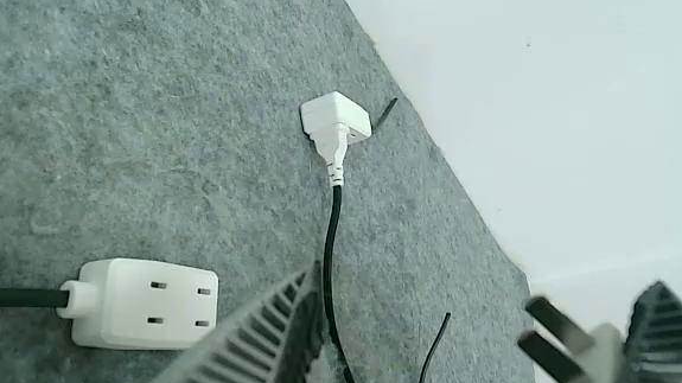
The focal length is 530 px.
The real width of the outlet socket is roughly 0.029 m.
The outlet socket appears at a camera distance of 0.181 m.
The object referred to as the outlet socket is roughly 0.052 m long.
